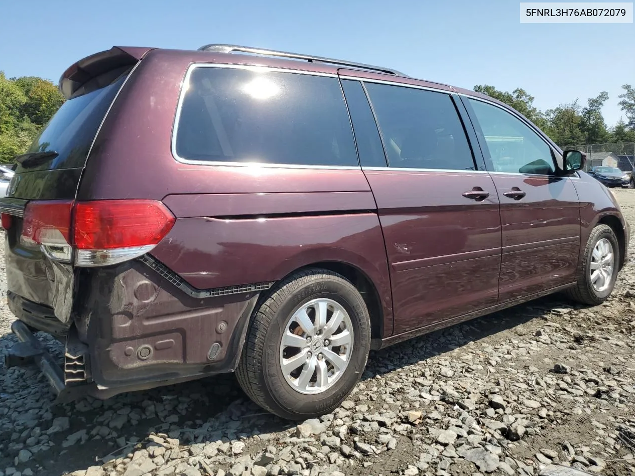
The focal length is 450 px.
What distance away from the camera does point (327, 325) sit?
243 centimetres

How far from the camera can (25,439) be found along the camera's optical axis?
233 cm

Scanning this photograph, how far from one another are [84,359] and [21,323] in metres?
1.08

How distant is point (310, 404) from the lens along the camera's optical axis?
7.87 ft

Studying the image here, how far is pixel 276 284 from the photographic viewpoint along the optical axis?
2273mm

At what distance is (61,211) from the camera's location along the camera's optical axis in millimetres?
1933

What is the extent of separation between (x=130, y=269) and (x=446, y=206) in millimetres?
2001

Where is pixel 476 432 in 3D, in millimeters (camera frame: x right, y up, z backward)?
(813, -993, -2322)

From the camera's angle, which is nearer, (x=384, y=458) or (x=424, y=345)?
(x=384, y=458)

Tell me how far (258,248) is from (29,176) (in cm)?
135

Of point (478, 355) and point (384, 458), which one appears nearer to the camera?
point (384, 458)

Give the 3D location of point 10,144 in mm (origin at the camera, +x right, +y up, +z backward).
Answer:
(-33458, 10168, -49347)

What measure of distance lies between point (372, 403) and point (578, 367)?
153cm

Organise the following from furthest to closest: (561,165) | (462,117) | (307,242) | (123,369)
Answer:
(561,165) > (462,117) > (307,242) > (123,369)

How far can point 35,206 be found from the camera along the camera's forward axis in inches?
84.1

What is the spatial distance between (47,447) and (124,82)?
183cm

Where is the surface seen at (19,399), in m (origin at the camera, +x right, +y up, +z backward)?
(-1.81, -0.99, -2.76)

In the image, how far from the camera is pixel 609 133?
72456 millimetres

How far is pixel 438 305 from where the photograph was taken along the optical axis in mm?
3016

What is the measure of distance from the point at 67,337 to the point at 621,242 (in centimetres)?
509

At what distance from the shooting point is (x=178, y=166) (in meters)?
2.03

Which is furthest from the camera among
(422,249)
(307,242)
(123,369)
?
(422,249)

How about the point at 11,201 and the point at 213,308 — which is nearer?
the point at 213,308
